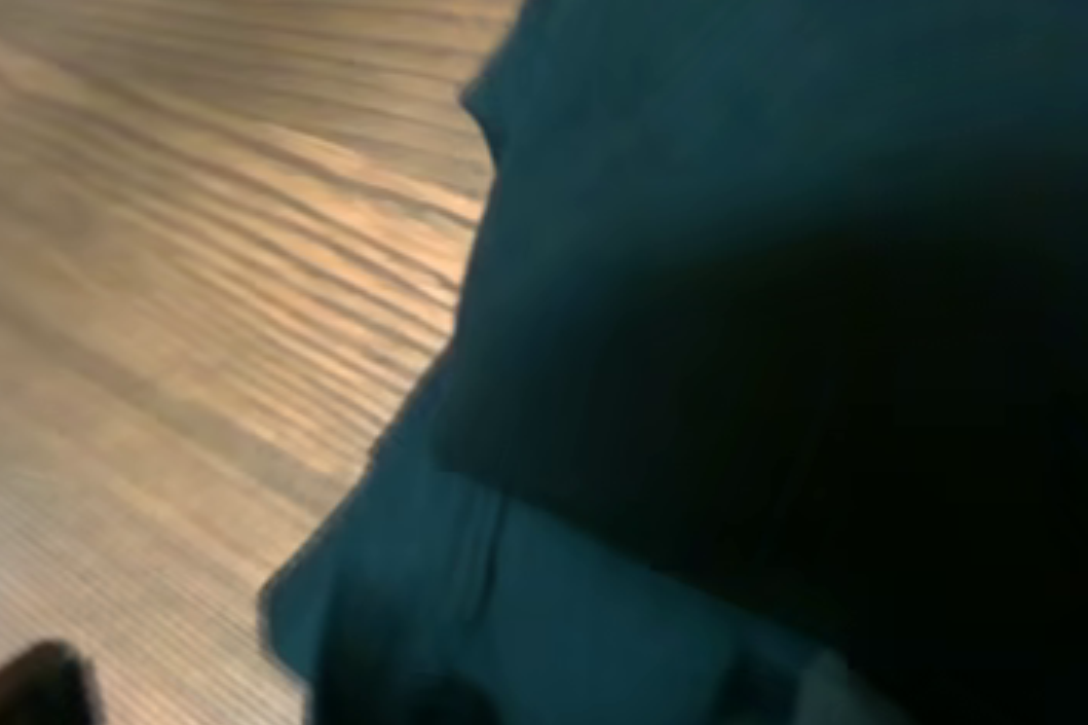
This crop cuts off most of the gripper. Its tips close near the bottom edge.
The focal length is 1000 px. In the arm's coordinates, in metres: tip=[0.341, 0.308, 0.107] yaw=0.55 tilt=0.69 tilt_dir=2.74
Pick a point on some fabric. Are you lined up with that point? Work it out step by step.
Fabric: pixel (929, 384)
Going straight down, the gripper lands at: (674, 580)
Offset right in the picture ≈ 0.043 m
Offset up in the picture ≈ 0.036 m
Picture right, in the arm's axes = (cos(yaw), sin(yaw)) = (cos(0.55), sin(0.55)) = (0.853, 0.523)
Picture up, in the arm's axes = (-sin(yaw), cos(yaw)) = (-0.523, 0.853)
Move = offset right × picture right + offset up × picture up = 0.043 × (0.853, 0.523) + 0.036 × (-0.523, 0.853) = (0.018, 0.053) m
New position = tip + move = (0.341, 0.308) + (0.018, 0.053) = (0.359, 0.361) m
Length of the move = √(0.018² + 0.053²) = 0.056 m
Lined up (within 0.02 m)? 0.056 ≥ 0.02, so no
